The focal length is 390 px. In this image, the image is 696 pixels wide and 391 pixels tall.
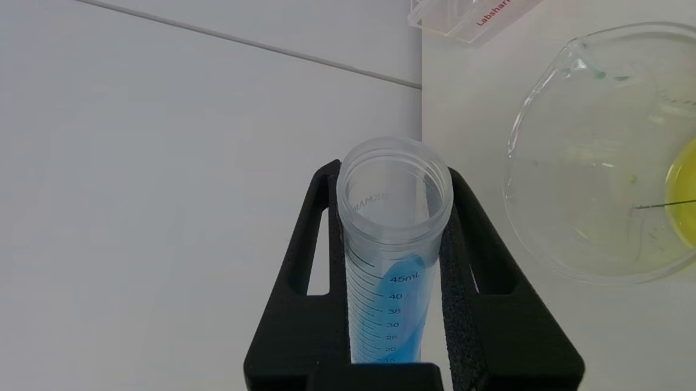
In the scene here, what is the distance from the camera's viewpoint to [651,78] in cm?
13.9

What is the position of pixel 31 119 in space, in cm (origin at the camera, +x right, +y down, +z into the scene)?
(-25.5, -6.1, 31.3)

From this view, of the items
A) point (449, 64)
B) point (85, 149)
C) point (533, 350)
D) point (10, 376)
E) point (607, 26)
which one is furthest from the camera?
point (449, 64)

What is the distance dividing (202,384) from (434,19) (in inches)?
13.84

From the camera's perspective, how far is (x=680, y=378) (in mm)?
189

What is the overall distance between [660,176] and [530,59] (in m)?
0.145

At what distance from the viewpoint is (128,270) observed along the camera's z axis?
1.046ft

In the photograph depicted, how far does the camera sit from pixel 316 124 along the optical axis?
1.297ft

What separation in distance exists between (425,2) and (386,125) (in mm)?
153

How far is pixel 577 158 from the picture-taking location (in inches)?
6.33

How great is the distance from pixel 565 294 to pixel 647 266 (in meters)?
0.065

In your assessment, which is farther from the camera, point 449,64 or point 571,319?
point 449,64

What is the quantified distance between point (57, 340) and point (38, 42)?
24.1 cm

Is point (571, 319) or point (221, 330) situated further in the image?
point (221, 330)

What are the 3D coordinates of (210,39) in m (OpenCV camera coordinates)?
(-0.132, -0.149, 0.370)

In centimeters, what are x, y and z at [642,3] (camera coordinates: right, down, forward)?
(17.7, -11.6, 22.6)

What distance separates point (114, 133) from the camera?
13.05 inches

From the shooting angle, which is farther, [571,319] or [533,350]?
[571,319]

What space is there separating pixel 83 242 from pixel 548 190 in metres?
0.334

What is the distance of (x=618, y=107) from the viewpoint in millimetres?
152

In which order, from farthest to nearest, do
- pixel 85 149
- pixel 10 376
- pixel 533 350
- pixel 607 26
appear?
pixel 85 149 → pixel 10 376 → pixel 607 26 → pixel 533 350

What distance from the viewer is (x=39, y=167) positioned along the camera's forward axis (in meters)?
0.310

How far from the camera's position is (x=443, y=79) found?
0.392 metres
